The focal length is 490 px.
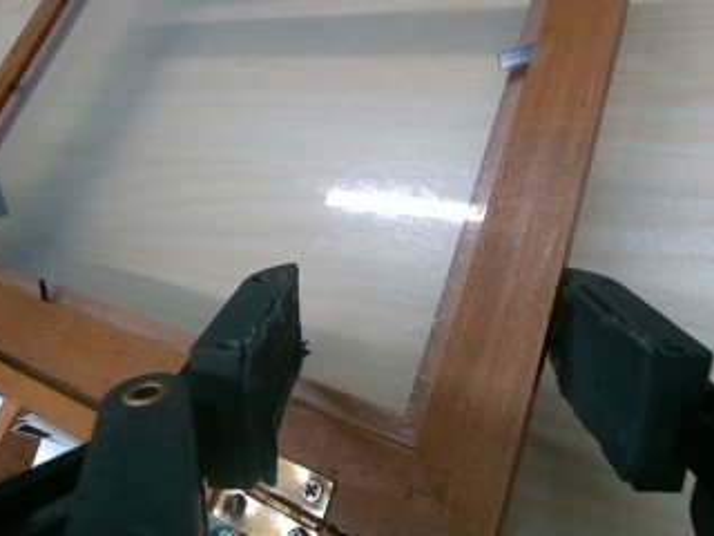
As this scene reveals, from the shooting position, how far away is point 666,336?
0.065 metres

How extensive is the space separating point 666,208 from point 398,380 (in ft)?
0.305

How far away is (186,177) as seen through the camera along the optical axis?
224 millimetres

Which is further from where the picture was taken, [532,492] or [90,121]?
[90,121]

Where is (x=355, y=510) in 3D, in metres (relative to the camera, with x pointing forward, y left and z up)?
(0.082, 0.000, -0.041)

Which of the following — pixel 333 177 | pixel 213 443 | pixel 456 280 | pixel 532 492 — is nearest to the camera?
pixel 213 443

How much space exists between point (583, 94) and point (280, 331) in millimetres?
73

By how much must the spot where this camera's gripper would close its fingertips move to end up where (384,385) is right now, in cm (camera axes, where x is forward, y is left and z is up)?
(3.7, 0.7, -3.0)

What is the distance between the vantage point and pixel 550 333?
3.33 inches

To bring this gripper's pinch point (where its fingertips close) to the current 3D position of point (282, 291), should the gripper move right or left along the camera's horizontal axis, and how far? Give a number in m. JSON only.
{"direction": "left", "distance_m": 0.029}

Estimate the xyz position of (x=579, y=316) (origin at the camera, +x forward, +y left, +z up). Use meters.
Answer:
(0.079, -0.037, -0.008)

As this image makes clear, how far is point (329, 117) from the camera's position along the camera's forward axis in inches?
7.91

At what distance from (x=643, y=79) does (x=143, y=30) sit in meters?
0.268

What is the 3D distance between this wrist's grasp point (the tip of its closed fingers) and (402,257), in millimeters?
52

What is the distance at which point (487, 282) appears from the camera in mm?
87

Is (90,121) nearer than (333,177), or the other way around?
(333,177)

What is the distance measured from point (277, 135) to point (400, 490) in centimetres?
16.5

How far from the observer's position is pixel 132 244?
22.1cm

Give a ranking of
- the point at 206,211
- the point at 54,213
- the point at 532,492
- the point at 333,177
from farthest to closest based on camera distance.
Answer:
the point at 54,213 > the point at 206,211 > the point at 333,177 > the point at 532,492

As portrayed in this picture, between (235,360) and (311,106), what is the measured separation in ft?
0.529

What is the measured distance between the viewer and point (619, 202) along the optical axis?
0.140 m

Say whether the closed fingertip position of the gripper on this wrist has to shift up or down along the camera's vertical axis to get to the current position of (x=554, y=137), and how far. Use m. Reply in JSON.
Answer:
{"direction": "up", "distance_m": 0.032}

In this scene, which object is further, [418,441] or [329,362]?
[329,362]

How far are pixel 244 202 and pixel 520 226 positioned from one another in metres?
0.139

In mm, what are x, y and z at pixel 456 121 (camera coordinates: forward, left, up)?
(174, -36, 53)

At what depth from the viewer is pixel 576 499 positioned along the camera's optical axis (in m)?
0.118

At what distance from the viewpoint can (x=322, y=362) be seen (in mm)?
161
